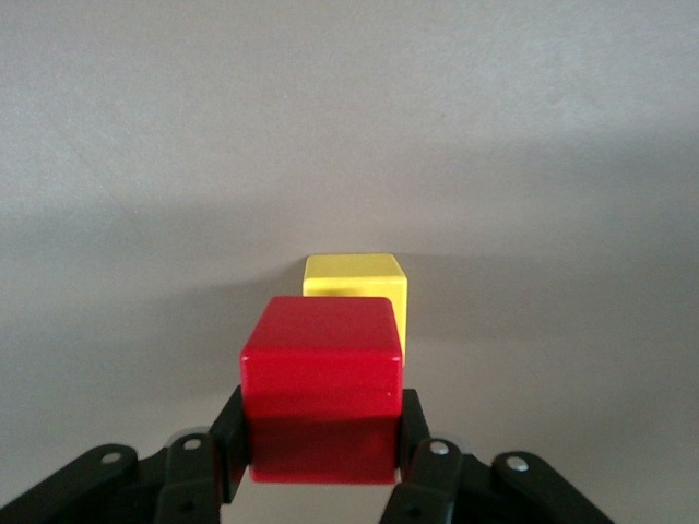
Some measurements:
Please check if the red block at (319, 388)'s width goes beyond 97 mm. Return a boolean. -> False
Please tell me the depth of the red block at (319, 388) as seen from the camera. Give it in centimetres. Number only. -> 13.1
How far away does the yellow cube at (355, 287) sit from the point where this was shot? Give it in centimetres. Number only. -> 20.8
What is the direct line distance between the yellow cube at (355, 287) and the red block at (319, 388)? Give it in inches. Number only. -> 3.2
